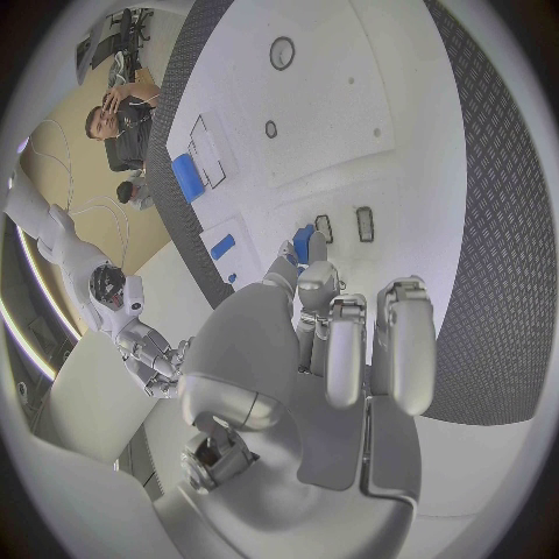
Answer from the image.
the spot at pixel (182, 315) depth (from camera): 51.7 inches.
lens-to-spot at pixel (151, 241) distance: 46.0 inches.
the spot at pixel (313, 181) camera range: 4.6 inches.
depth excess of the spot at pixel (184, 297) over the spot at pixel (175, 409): 16.7 inches.
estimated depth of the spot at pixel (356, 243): 4.8 inches.
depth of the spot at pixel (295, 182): 5.0 inches.
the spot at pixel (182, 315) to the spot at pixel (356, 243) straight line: 62.5 inches.
